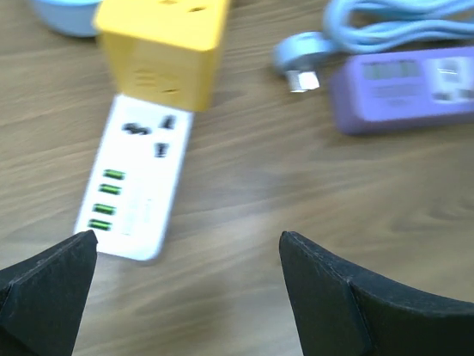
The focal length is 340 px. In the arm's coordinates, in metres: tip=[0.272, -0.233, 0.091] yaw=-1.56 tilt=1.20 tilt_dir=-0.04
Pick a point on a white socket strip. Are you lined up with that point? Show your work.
White socket strip: at (133, 181)
Where the gripper would land if lowered straight down: (179, 261)
Error right in the picture ≈ -0.030 m
Error up in the picture ≈ 0.042 m
Picture right, in the arm's axes = (cos(yaw), sin(yaw)) = (cos(-1.56), sin(-1.56)) = (0.011, -1.000)
Picture up, in the arm's axes = (-sin(yaw), cos(yaw)) = (1.000, 0.011)
Move = error right × picture right + error up × picture up = -0.030 × (0.011, -1.000) + 0.042 × (1.000, 0.011) = (0.042, 0.030) m
Goal = tip + move = (0.272, -0.233) + (0.042, 0.030) = (0.314, -0.203) m
Length of the move = √(0.042² + 0.030²) = 0.052 m
Lined up (within 0.02 m)? 0.052 ≥ 0.02, so no
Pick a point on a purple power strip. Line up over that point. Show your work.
Purple power strip: at (392, 91)
Where the gripper would land if lowered straight down: (179, 261)
Error right in the picture ≈ 0.145 m
Error up in the picture ≈ 0.113 m
Picture right, in the arm's axes = (cos(yaw), sin(yaw)) = (cos(-1.56), sin(-1.56)) = (0.011, -1.000)
Picture up, in the arm's axes = (-sin(yaw), cos(yaw)) = (1.000, 0.011)
Move = error right × picture right + error up × picture up = 0.145 × (0.011, -1.000) + 0.113 × (1.000, 0.011) = (0.115, -0.144) m
Goal = tip + move = (0.272, -0.233) + (0.115, -0.144) = (0.387, -0.377) m
Length of the move = √(0.115² + (-0.144)²) = 0.184 m
Lined up before the move (within 0.02 m)? 0.184 ≥ 0.02, so no
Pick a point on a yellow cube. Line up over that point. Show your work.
Yellow cube: at (160, 38)
Where the gripper would land if lowered straight down: (179, 261)
Error right in the picture ≈ -0.016 m
Error up in the picture ≈ 0.090 m
Picture right, in the arm's axes = (cos(yaw), sin(yaw)) = (cos(-1.56), sin(-1.56)) = (0.011, -1.000)
Picture up, in the arm's axes = (-sin(yaw), cos(yaw)) = (1.000, 0.011)
Move = error right × picture right + error up × picture up = -0.016 × (0.011, -1.000) + 0.090 × (1.000, 0.011) = (0.090, 0.017) m
Goal = tip + move = (0.272, -0.233) + (0.090, 0.017) = (0.362, -0.216) m
Length of the move = √(0.090² + 0.017²) = 0.092 m
Lined up before the move (within 0.02 m)? 0.092 ≥ 0.02, so no
